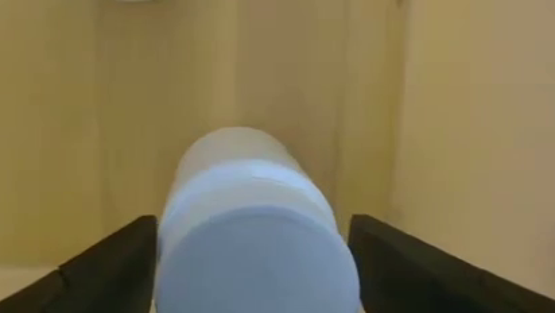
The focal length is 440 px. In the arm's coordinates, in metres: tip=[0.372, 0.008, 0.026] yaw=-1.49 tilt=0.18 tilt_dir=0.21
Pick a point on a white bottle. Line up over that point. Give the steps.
White bottle: at (252, 254)
Spot straight below the gripper: (256, 232)
Offset right in the picture ≈ -0.003 m
Offset up in the picture ≈ 0.008 m (measured in the arm's xy plane; from this camera angle, the point appears below the landing spot)
Picture right, in the arm's axes = (cos(yaw), sin(yaw)) = (cos(-1.49), sin(-1.49)) = (0.081, -0.997)
Picture up, in the arm's axes = (-sin(yaw), cos(yaw)) = (0.997, 0.081)
Move = offset right * picture right + offset up * picture up = -0.003 * (0.081, -0.997) + 0.008 * (0.997, 0.081) = (0.008, 0.004) m
Target = tip + move = (0.372, 0.008) + (0.008, 0.004) = (0.380, 0.012) m
Distance to move = sqrt(0.008^2 + 0.004^2) = 0.009 m
Lined up to begin with (within 0.02 m)? 0.009 < 0.02, so yes
